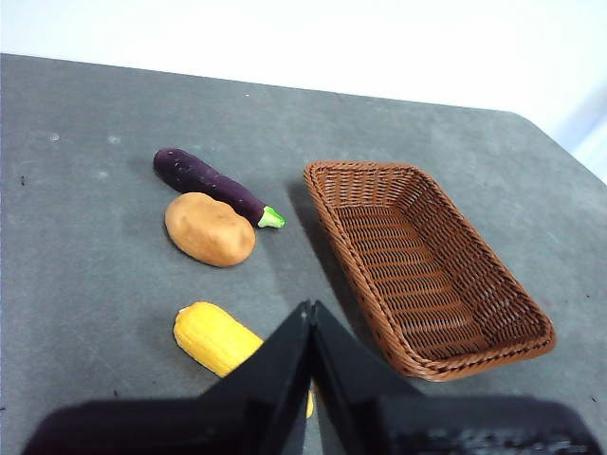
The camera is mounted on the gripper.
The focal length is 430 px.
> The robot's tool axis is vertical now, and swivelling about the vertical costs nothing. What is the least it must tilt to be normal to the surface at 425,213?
Roughly 76 degrees.
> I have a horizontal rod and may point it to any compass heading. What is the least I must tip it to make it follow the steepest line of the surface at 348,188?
Roughly 80 degrees.
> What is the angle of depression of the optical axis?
Roughly 40 degrees.
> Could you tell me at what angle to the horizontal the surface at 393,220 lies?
Roughly 1 degree.
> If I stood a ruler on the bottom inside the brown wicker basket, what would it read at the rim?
Roughly 57 mm.
